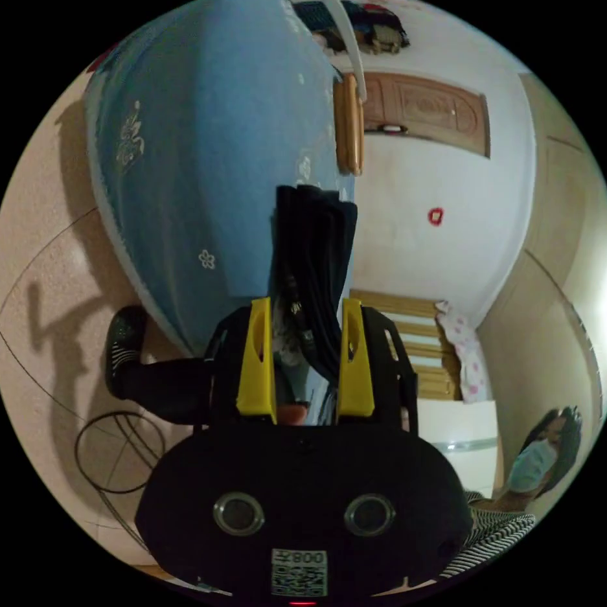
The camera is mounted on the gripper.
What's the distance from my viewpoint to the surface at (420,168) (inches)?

43.9 in.

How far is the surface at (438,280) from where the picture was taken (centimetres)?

171.7 cm.

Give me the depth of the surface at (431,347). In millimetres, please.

1621 mm.

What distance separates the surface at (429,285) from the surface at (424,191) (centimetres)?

105.4 cm.

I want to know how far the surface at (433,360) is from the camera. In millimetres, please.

1558 mm.

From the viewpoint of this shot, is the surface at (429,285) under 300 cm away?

Yep.

